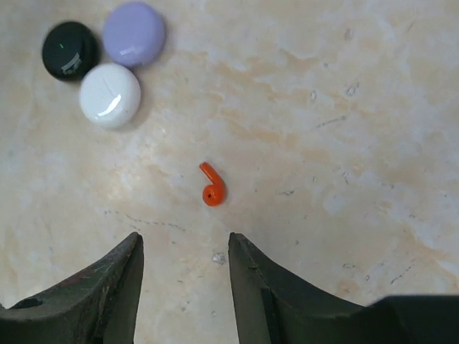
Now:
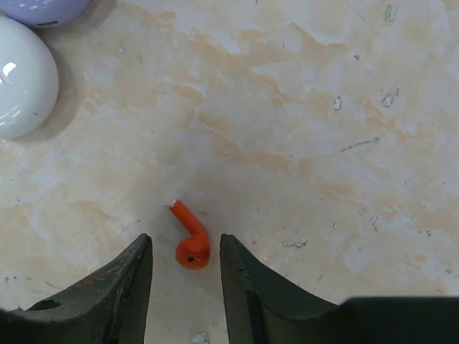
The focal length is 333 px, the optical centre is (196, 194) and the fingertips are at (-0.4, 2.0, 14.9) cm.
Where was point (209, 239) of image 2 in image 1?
[225, 187]
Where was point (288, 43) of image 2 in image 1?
[277, 61]
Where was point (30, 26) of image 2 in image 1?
[128, 68]
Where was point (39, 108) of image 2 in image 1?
[129, 108]
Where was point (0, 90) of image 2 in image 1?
[110, 100]
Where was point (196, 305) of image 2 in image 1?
[216, 233]
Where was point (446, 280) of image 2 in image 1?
[412, 223]
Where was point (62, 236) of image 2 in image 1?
[137, 187]
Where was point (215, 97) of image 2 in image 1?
[231, 98]
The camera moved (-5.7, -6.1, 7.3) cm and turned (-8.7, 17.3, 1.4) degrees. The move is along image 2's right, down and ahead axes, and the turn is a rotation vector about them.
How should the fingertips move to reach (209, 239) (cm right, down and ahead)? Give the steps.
In image 1: (225, 187)
Lens distortion: small
Without the rotation = (225, 187) rotated by (8.7, -17.3, -1.4) degrees = (122, 135)
Disparity in y = 135 − 239 = -104 px
Pixels from centre = 135 − 194 = -59 px
Depth = (focal length × move down − pixels from centre × move ahead) / disparity = (333 × (-6.1) − (-59) × 7.3) / (-104) = (-2031.3 − (-430.7)) / (-104) = -1600.6 / (-104) = 15.4 cm
Right of the camera = (x − centre x) × depth / focal length = (209 − 196) × 15.4 / 333 = 0.6 cm
Down from the camera = (y − centre y) × depth / focal length = (239 − 194) × 15.4 / 333 = 2.1 cm
From the fingertips = (right, down, depth) − fingertips = (0.6, 2.1, 15.4) − (-0.4, 2.0, 14.9) = (1.0, 0.1, 0.5) cm
Between the fingers? yes
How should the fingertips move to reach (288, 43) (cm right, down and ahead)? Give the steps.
In image 1: (277, 61)
Lens distortion: small
Without the rotation = (277, 61) rotated by (8.7, -17.3, -1.4) degrees = (173, 2)
Disparity in x = 173 − 288 = -115 px
Pixels from centre = 173 − 196 = -23 px
Depth = (focal length × move right − pixels from centre × move ahead) / disparity = (333 × (-5.7) − (-23) × 7.3) / (-115) = (-1898.1 − (-167.9)) / (-115) = -1730.2 / (-115) = 15.0 cm
Right of the camera = (x − centre x) × depth / focal length = (288 − 196) × 15.0 / 333 = 4.1 cm
Down from the camera = (y − centre y) × depth / focal length = (43 − 194) × 15.0 / 333 = -6.8 cm
From the fingertips = (right, down, depth) − fingertips = (4.1, -6.8, 15.0) − (-0.4, 2.0, 14.9) = (4.5, -8.8, 0.1) cm
Between the fingers? no
